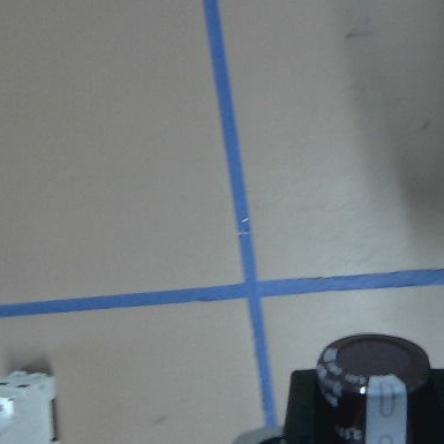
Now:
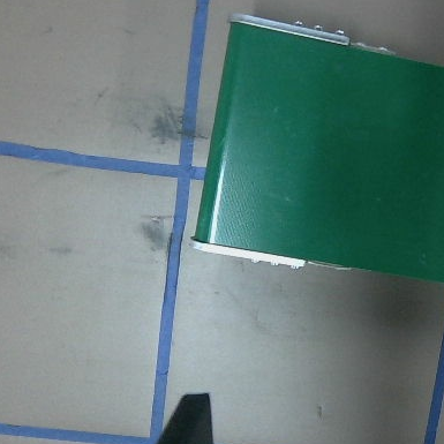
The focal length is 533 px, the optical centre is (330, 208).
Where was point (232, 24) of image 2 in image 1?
out of view
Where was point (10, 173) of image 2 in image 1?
[414, 306]
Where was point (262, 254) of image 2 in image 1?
out of view
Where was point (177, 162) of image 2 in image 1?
out of view
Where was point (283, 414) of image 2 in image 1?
out of view
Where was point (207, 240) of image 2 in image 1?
out of view
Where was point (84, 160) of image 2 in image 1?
out of view
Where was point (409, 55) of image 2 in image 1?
out of view
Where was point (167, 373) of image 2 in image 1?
out of view
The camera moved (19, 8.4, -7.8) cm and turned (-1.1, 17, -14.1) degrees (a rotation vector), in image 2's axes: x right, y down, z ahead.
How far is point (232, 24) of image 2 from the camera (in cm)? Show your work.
In image 1: out of view, so can't triangulate
Estimated depth ≈ 35.7 cm
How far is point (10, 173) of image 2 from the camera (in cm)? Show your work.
In image 1: (414, 306)
Lens distortion: small
With the camera's turn undone = (414, 306) rotated by (1.1, -17, 14.1) degrees = (231, 294)
Shift in x = 231 - 10 = 221 px
Pixels from centre = 231 - 330 = -99 px
Depth = (focal length × move right - pixels from centre × move ahead) / shift = (533 × 19 - (-99) × (-7.8)) / 221 = (10127 - 772.2) / 221 = 9354.8 / 221 = 42.3 cm
